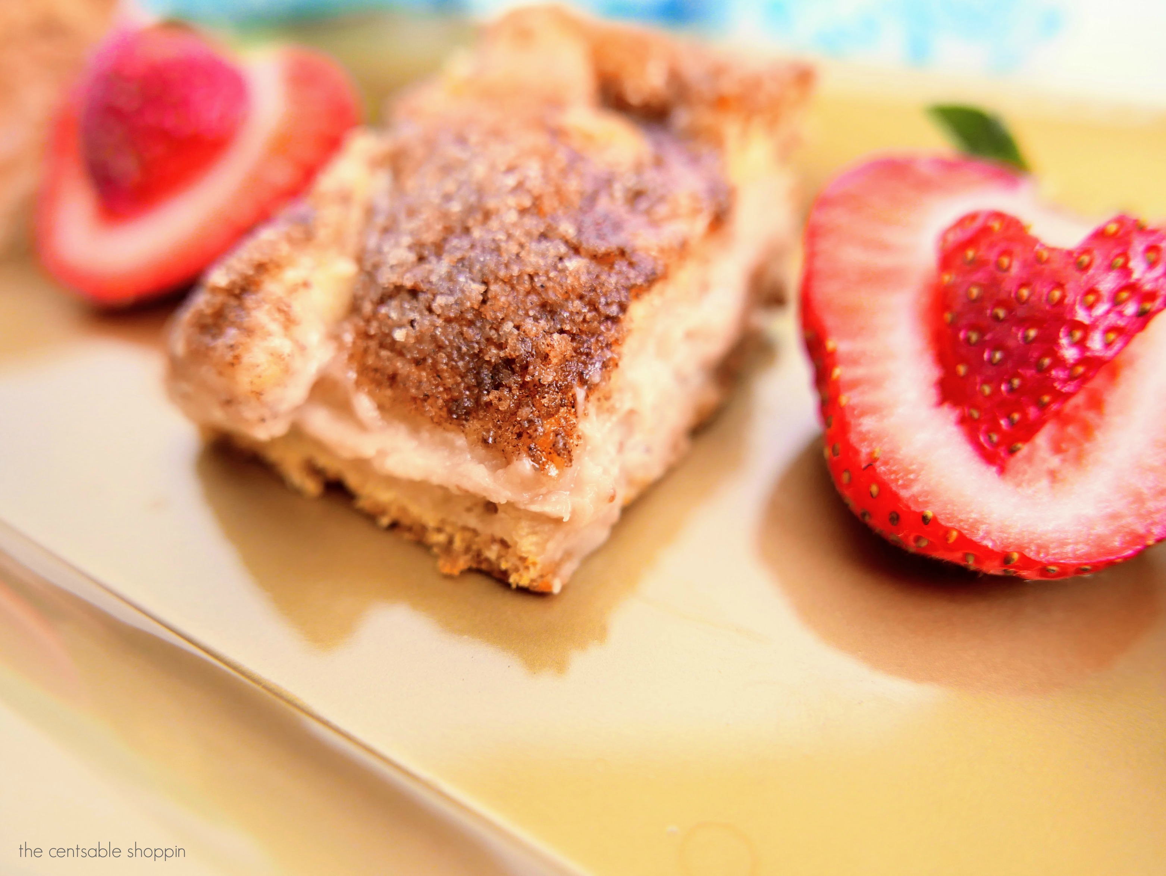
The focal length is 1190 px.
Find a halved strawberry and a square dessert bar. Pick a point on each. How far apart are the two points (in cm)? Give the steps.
Halved strawberry: at (178, 158), depth ~ 13.5 cm
Square dessert bar: at (508, 288), depth ~ 10.2 cm
Gap in the image plane ~ 4.4 cm
Depth gap = 13.5 - 10.2 = 3.3 cm
Total distance = sqrt(gap in the image plane**2 + depth gap**2) = sqrt(4.4**2 + 3.3**2) = 5.5 cm
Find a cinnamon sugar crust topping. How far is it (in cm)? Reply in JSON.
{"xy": [542, 219], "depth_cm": 10.6}
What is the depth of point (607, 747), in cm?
9.4
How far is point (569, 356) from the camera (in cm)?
10.0
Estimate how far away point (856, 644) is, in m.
0.101
